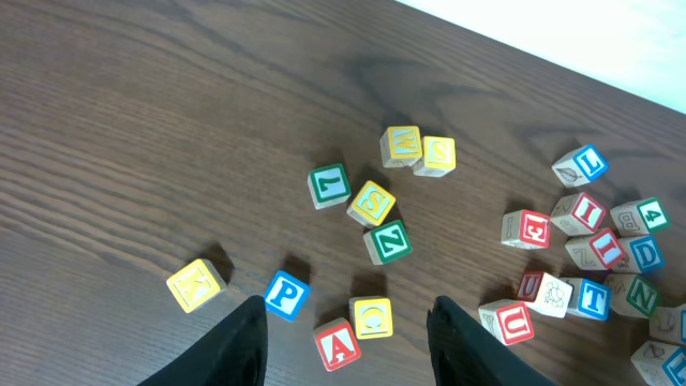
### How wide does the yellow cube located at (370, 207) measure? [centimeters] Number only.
2.9

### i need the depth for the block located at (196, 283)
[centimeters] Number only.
26.5

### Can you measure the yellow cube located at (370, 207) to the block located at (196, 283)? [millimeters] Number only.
151

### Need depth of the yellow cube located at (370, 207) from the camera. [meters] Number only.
0.300

